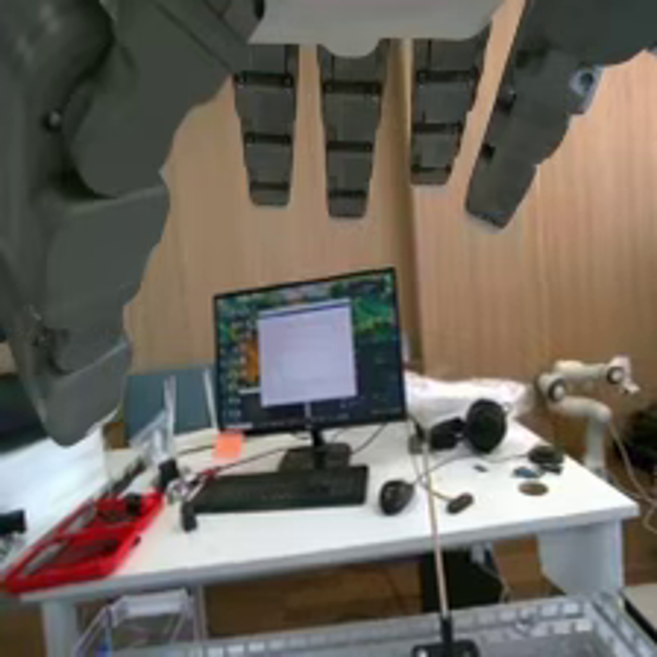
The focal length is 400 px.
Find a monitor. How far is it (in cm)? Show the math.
Pixel: (309, 353)
Edge pixels: (218, 365), (399, 354)
Span in the image = √((399 − 218)² + (365 − 354)²) = 181 px
Physical span ≈ 51.7 cm
Depth = focal length × physical span / span in the image = 400 × 51.7 / 181 = 114.3 cm
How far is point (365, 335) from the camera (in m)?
1.100
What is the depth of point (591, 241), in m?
2.608
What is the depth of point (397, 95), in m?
2.754
